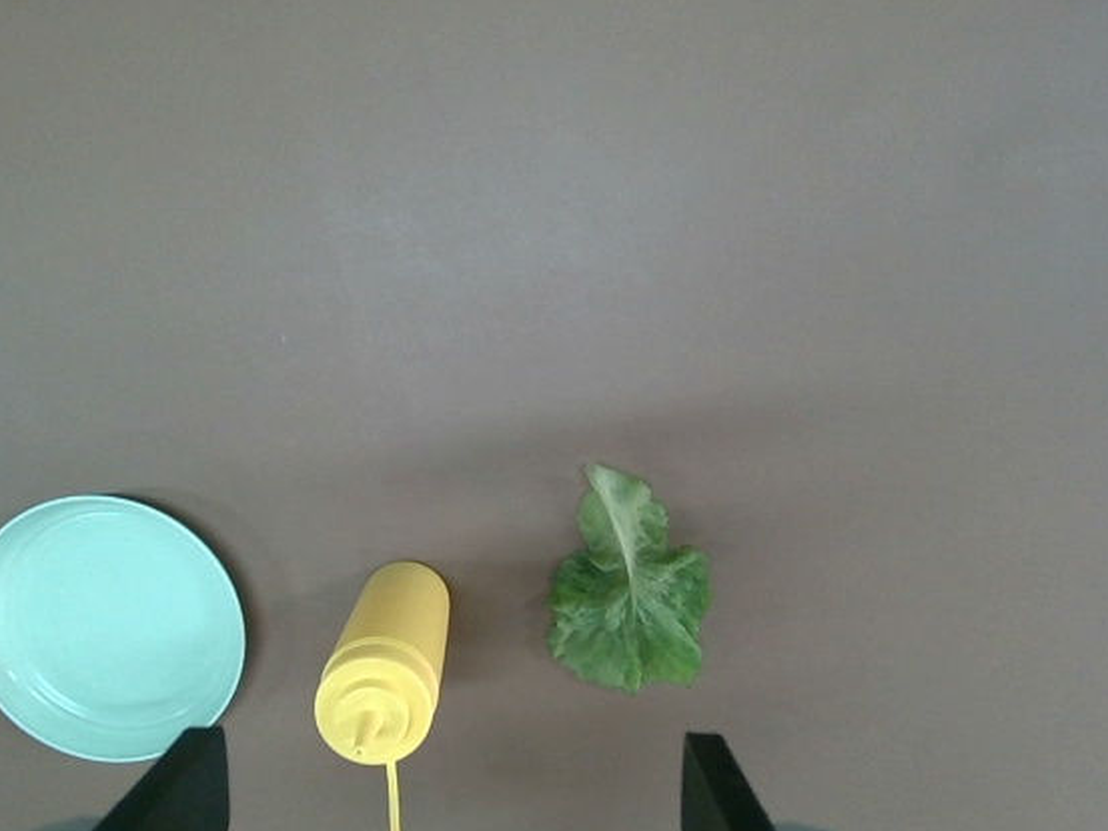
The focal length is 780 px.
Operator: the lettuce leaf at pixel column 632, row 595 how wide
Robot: Something like 11.0 cm.
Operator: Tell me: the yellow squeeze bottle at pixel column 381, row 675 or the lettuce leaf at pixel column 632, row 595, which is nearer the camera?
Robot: Looks like the yellow squeeze bottle.
